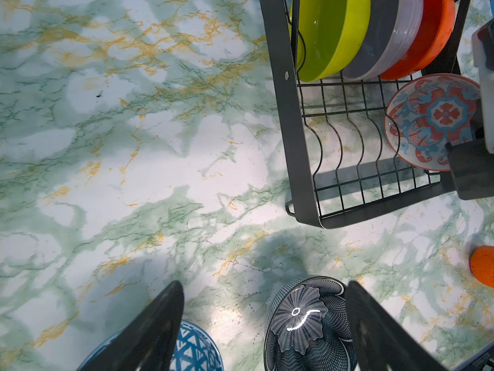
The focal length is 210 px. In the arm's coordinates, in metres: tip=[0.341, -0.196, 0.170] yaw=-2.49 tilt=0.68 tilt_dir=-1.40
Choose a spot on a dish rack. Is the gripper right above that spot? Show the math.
Dish rack: at (352, 179)
Where the gripper would land: (213, 238)
Offset right in the image ≈ 0.206 m
Offset up in the image ≈ 0.068 m
Image right, in the arm's axes = (cos(yaw), sin(yaw)) = (cos(-2.49), sin(-2.49)) = (-0.795, -0.606)
Image up, in the arm's axes = (-sin(yaw), cos(yaw)) = (0.606, -0.795)
Move = offset right × image right + offset up × image up = 0.206 × (-0.795, -0.606) + 0.068 × (0.606, -0.795) = (-0.123, -0.179) m
Target = tip + move = (0.341, -0.196) + (-0.123, -0.179) = (0.218, -0.375) m
Length of the move = √((-0.123)² + (-0.179)²) = 0.217 m
Lined up (within 0.02 m)? 0.217 ≥ 0.02, so no
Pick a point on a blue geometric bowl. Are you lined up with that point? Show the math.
Blue geometric bowl: at (196, 356)
Where the gripper would land: (213, 238)
Offset right in the image ≈ -0.020 m
Offset up in the image ≈ -0.084 m
Image right, in the arm's axes = (cos(yaw), sin(yaw)) = (cos(-2.49), sin(-2.49)) = (-0.795, -0.606)
Image up, in the arm's axes = (-sin(yaw), cos(yaw)) = (0.606, -0.795)
Move = offset right × image right + offset up × image up = -0.020 × (-0.795, -0.606) + (-0.084) × (0.606, -0.795) = (-0.035, 0.079) m
Target = tip + move = (0.341, -0.196) + (-0.035, 0.079) = (0.306, -0.117) m
Length of the move = √((-0.035)² + 0.079²) = 0.086 m
Lined up (within 0.02 m)? 0.086 ≥ 0.02, so no
